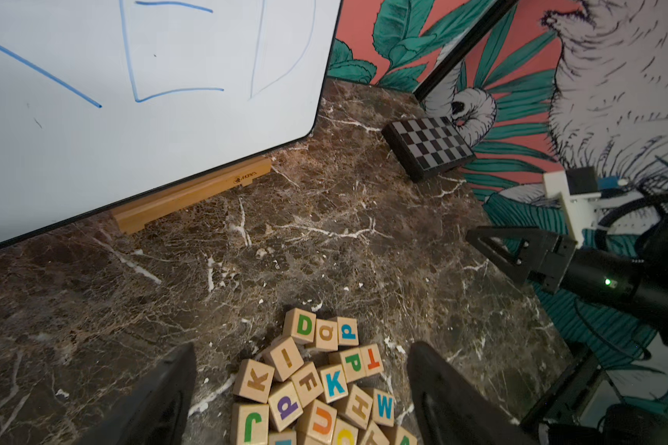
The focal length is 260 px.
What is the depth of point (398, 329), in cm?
39.2
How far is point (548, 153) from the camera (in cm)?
61.3
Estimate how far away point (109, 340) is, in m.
0.248
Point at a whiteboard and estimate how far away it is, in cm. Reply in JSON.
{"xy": [105, 89], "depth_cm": 20.0}
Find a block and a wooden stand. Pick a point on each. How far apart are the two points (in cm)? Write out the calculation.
Block: pixel (254, 380), depth ≈ 25.6 cm
Wooden stand: pixel (133, 214), depth ≈ 25.3 cm
Gap across the image ≈ 19.3 cm
Depth gap = 25.6 - 25.3 = 0.3 cm
Straight-line distance = sqrt(gap across the image^2 + depth gap^2) = sqrt(19.3^2 + 0.3^2) = 19.3 cm
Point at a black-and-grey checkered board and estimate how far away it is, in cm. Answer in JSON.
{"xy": [436, 145], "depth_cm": 65.1}
